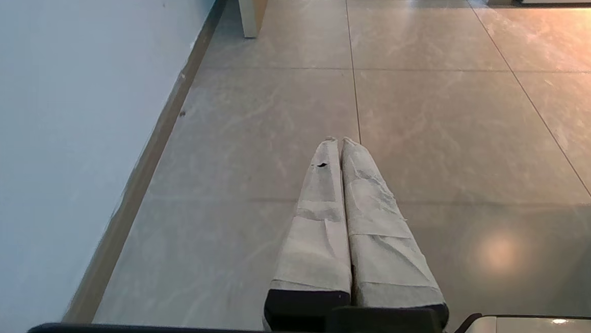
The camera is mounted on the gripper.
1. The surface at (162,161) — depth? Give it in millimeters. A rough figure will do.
The surface at (162,161) sits about 985 mm away.
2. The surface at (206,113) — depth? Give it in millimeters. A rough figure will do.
The surface at (206,113) sits about 1120 mm away.
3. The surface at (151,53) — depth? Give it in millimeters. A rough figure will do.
The surface at (151,53) sits about 959 mm away.
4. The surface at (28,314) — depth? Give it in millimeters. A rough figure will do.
The surface at (28,314) sits about 566 mm away.
